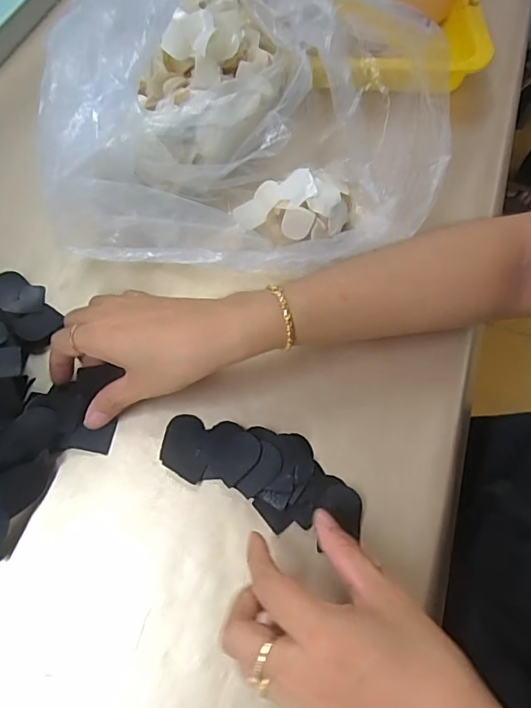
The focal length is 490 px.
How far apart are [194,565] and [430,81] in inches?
17.93

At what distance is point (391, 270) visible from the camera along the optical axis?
1.015 feet

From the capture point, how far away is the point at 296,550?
324mm

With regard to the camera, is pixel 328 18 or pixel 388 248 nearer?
pixel 388 248

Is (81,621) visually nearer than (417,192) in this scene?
Yes

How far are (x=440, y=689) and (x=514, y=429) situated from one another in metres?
0.313

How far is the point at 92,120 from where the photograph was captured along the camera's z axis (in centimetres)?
31.2

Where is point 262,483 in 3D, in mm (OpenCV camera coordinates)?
(-2, 83, 325)

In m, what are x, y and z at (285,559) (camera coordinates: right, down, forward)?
(0.013, 0.131, 0.323)

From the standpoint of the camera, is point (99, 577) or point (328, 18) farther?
point (328, 18)

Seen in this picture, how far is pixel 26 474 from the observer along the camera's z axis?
325 millimetres

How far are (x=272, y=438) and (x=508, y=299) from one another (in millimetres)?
187

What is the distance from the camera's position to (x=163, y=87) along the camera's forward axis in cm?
43.3

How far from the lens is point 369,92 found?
40.4 cm

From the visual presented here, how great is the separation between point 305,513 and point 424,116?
31.7 cm

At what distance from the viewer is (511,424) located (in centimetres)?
49.8

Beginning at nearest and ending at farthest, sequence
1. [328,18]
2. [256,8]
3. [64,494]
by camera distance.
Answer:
[64,494]
[328,18]
[256,8]

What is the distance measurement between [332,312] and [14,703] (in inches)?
11.52

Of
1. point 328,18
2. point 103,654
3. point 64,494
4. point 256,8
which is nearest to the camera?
point 103,654

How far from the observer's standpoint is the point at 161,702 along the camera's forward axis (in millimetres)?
295

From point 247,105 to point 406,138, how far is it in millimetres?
137

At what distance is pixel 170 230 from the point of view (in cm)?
36.1

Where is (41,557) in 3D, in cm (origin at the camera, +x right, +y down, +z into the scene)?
(-14.2, 12.9, 32.5)
